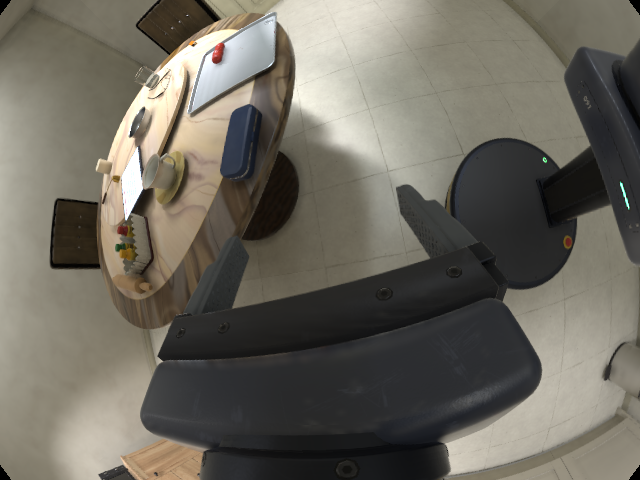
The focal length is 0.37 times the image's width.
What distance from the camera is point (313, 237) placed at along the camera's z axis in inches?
47.38

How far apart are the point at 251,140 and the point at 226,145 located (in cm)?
5.6

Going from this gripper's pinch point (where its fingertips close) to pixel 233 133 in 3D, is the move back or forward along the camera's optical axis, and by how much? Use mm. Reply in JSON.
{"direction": "forward", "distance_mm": 255}

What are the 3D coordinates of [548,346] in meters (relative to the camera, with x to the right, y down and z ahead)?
(1.114, 0.519, 0.674)

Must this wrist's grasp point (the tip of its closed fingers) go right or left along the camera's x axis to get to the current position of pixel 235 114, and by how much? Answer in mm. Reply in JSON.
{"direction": "left", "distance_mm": 172}

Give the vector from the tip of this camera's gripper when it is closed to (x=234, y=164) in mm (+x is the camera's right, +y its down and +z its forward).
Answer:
(-155, -128, 242)

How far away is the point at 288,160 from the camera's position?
1267 mm

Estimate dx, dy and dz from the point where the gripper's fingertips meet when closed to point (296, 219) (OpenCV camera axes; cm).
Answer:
(-12.4, -9.9, 109.6)

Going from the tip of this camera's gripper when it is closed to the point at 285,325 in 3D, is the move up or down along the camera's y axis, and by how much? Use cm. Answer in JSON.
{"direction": "down", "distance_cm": 3.5}

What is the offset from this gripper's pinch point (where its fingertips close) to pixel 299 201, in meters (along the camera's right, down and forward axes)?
(-0.108, -0.196, 1.099)

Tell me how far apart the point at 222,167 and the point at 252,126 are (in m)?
0.10

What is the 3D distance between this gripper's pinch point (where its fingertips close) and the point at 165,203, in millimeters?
550

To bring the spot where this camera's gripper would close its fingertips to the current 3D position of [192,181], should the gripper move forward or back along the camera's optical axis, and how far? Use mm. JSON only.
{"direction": "forward", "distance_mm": 350}

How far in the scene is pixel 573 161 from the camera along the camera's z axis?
36.6cm

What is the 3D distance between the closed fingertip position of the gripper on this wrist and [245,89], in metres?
0.51

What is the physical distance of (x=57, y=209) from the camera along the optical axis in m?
0.74

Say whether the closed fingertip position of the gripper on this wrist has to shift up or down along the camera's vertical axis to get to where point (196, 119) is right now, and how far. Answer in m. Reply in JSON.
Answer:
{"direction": "up", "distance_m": 0.328}

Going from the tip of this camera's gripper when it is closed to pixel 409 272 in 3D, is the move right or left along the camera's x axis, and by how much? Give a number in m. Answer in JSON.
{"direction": "right", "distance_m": 0.027}

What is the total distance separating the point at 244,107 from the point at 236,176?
0.494ft

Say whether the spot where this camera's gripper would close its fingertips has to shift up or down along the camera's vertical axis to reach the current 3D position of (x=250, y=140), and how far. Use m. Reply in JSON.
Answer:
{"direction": "up", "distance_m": 0.178}
